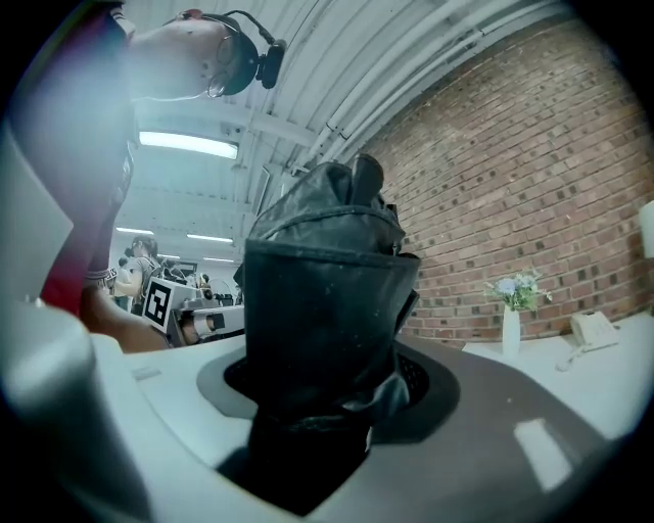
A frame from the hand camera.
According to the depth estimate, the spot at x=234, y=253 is 4.5 m from the camera.
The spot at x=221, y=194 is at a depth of 2.4 m.
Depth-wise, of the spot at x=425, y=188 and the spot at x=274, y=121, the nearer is the spot at x=425, y=188.
